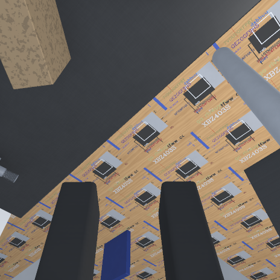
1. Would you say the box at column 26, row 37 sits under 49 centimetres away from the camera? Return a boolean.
True
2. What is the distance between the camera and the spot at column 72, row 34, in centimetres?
31.1 centimetres
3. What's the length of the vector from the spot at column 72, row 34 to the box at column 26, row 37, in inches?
3.7 inches
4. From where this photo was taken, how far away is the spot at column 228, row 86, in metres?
1.214 metres
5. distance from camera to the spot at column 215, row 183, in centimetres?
158.9 centimetres
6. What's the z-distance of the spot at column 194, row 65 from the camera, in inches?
45.3 inches
